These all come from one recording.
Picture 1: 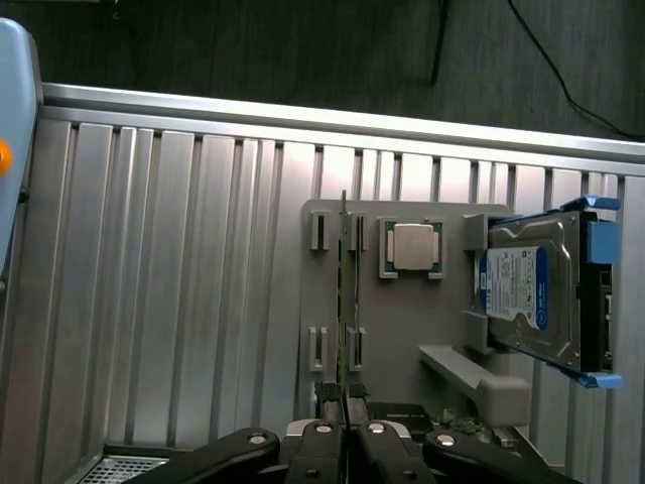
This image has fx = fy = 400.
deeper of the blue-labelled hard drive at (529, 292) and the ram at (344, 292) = the ram
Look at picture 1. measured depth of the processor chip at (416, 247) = 15 inches
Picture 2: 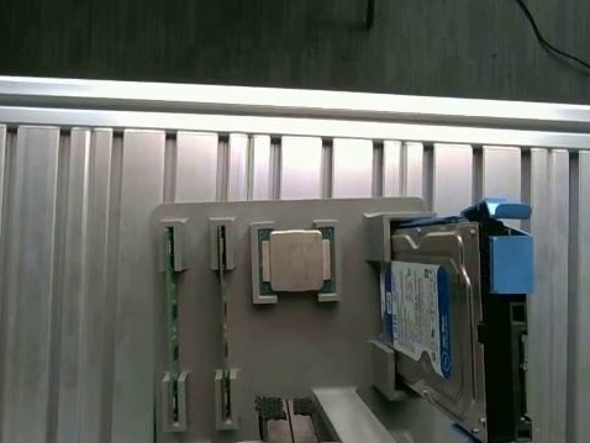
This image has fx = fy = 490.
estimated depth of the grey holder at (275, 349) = 14 inches
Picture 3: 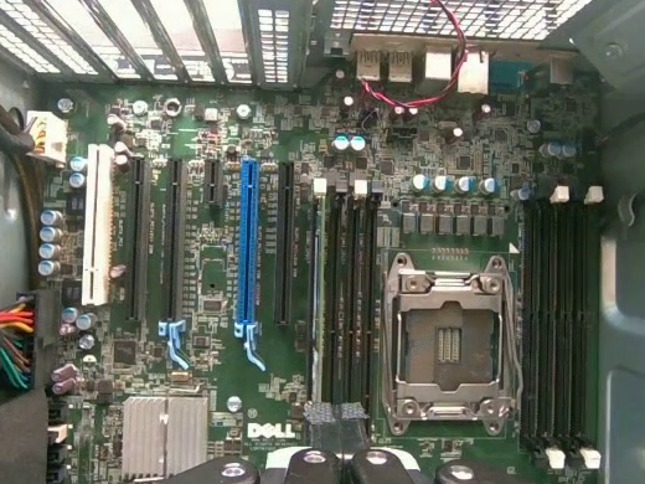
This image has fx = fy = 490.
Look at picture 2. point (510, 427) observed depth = 9 inches
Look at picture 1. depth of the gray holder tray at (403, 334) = 15 inches
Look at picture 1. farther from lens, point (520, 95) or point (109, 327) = point (520, 95)
